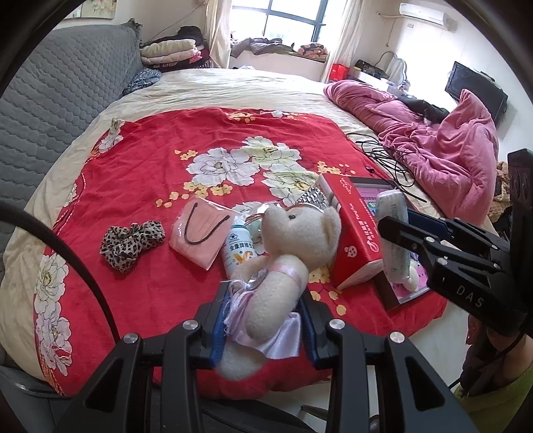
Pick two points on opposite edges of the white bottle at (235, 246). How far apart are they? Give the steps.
Real span ≈ 4.6 cm
Endpoints: (221, 251), (251, 241)
Apparent span = √((251 - 221)² + (251 - 241)²) = 32 px
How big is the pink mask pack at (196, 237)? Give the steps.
Real span ≈ 9.2 cm
Endpoints: (185, 257), (216, 203)
Apparent span = √((216 - 185)² + (257 - 203)²) = 62 px
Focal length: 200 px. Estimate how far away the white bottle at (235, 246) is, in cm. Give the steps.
Depth = focal length · real span / apparent span = 200 · 4.6 / 32 = 28.7 cm
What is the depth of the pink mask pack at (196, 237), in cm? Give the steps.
Depth = focal length · real span / apparent span = 200 · 9.2 / 62 = 29.7 cm
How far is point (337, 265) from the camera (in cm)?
29.6
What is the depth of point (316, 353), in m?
0.066
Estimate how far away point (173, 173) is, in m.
0.403
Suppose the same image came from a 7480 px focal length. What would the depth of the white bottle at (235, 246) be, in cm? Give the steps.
Depth = focal length · real span / apparent span = 7480 · 4.6 / 32 = 1075.2 cm
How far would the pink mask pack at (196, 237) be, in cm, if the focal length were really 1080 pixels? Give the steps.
Depth = focal length · real span / apparent span = 1080 · 9.2 / 62 = 160.3 cm
